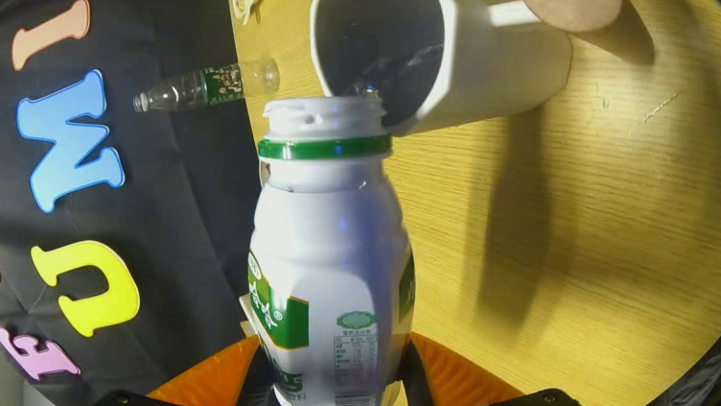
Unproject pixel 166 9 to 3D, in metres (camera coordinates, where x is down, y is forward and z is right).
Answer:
(-0.597, 0.548, -0.496)

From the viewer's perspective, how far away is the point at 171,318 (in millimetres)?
689

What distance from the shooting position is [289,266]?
0.269 ft

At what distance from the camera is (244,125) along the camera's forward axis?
729mm

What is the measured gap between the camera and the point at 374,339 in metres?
0.09

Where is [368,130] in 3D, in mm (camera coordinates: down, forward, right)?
(-23, 84, 2)

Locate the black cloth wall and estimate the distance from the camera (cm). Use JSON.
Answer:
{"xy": [169, 259], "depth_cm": 67.9}

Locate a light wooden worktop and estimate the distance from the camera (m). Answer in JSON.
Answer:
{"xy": [582, 239], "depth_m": 0.151}

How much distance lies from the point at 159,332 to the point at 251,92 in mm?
761

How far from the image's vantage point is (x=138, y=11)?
0.51m

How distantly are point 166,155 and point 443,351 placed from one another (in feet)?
2.48

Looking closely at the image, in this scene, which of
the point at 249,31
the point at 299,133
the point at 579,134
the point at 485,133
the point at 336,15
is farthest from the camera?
the point at 249,31

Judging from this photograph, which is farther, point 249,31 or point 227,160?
point 227,160

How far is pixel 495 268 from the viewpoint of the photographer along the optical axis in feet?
0.72

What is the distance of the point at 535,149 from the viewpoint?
0.16 meters

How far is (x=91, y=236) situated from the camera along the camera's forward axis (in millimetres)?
563

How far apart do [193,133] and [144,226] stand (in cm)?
28.8

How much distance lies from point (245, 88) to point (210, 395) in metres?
0.45

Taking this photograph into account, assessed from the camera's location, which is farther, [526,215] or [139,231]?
[139,231]

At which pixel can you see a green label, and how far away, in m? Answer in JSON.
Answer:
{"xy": [214, 83], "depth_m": 0.383}
